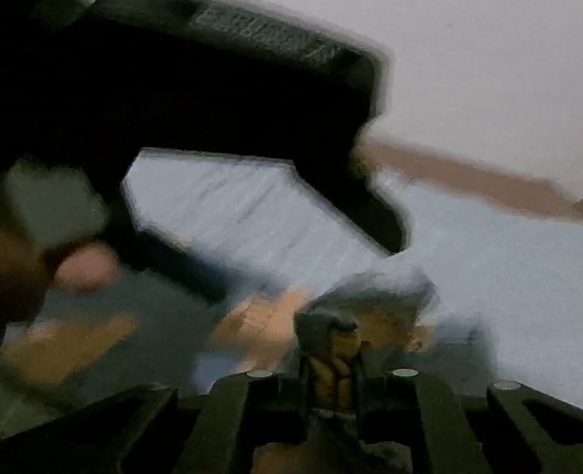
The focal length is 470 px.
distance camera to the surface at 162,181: 0.52 m
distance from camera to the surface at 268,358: 0.23 m
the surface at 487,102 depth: 1.30 m
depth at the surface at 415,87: 1.35 m
